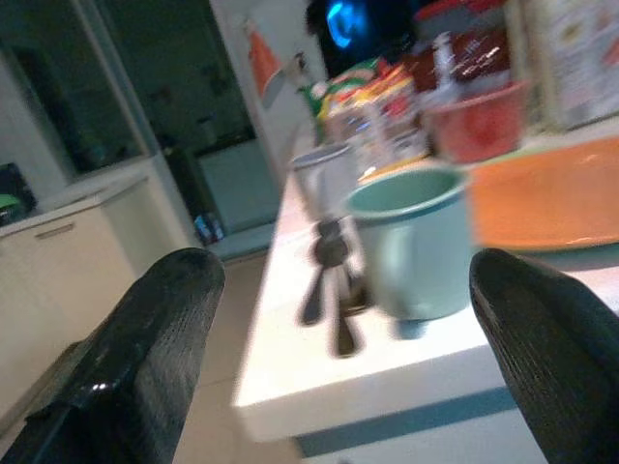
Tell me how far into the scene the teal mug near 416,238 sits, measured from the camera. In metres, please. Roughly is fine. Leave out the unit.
0.23
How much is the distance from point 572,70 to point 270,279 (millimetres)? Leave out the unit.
458
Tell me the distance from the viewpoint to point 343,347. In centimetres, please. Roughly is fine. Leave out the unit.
25
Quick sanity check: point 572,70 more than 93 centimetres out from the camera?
No.
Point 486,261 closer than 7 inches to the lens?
Yes.
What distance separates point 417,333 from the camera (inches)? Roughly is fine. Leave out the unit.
10
